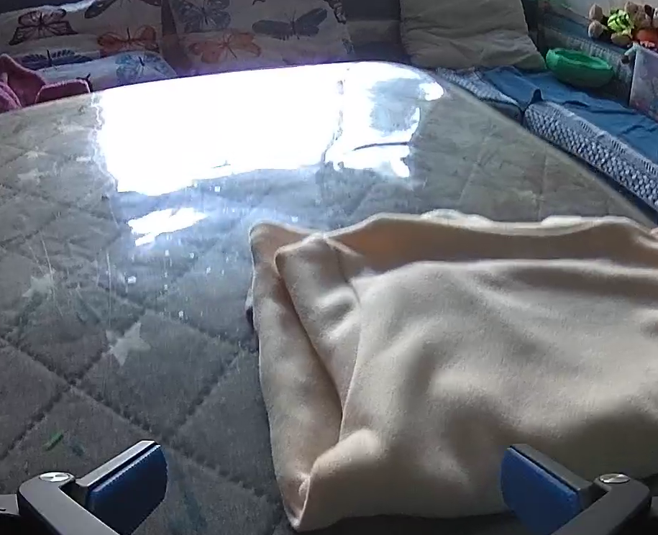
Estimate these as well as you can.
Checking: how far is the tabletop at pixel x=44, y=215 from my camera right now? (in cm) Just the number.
30.4

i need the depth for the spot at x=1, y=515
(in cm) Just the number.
7.5

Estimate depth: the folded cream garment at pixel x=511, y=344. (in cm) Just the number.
18.6

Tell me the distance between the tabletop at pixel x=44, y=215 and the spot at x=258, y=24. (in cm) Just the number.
153.3

